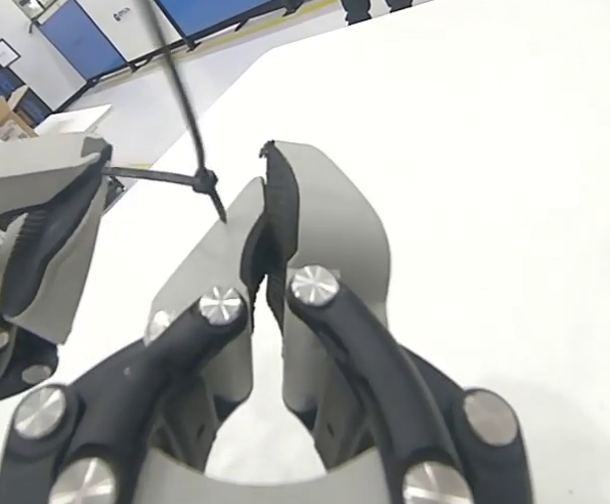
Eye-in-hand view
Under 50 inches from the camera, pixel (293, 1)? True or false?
False.
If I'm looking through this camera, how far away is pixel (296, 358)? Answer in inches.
Around 3.6 inches.
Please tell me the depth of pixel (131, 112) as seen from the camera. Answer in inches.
Around 132.9 inches.
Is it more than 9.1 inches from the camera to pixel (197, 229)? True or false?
True.
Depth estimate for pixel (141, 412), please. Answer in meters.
Around 0.070 meters.
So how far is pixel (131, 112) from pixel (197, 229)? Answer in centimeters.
Around 338.3 centimeters.
